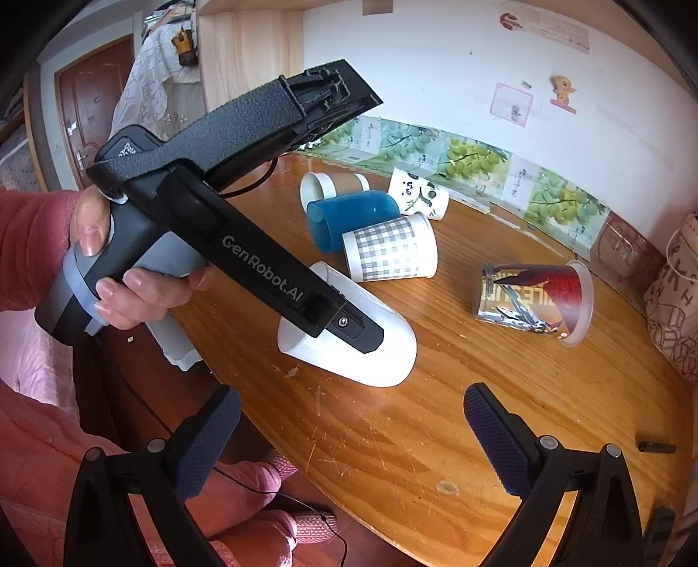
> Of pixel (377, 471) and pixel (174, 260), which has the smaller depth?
pixel (174, 260)
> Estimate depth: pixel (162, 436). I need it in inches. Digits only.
31.8
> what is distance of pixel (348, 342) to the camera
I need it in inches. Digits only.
5.4
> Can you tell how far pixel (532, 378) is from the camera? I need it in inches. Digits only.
8.3
